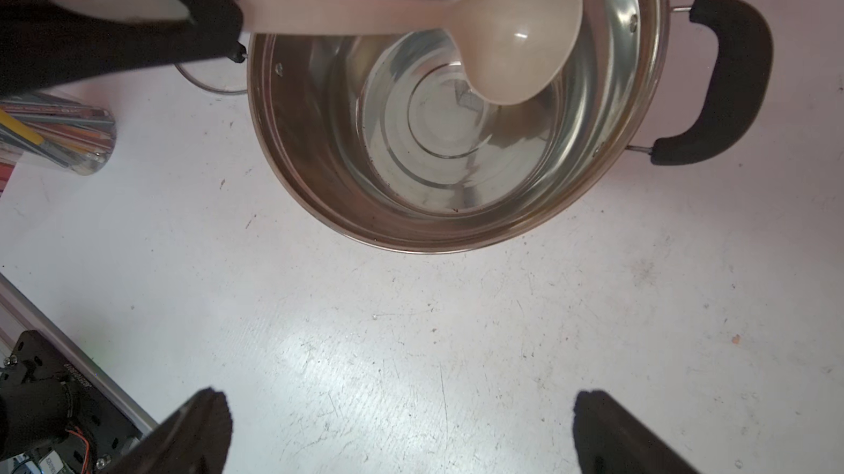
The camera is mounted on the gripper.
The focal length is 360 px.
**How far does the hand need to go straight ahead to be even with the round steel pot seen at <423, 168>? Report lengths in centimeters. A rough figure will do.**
Close to 26 centimeters.

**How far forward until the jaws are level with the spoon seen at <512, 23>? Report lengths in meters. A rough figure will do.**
Looks like 0.23 meters.

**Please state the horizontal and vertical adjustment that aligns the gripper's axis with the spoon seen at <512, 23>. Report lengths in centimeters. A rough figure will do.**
The gripper should go 7 centimeters right and 8 centimeters up.

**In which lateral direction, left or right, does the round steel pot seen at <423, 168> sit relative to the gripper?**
Pretty sure it's right.

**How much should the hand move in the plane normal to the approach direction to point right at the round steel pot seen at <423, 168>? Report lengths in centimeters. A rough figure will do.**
You'd move 1 centimeter right and 3 centimeters down.

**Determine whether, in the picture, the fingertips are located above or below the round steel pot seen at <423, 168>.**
In the picture, the fingertips are below the round steel pot seen at <423, 168>.

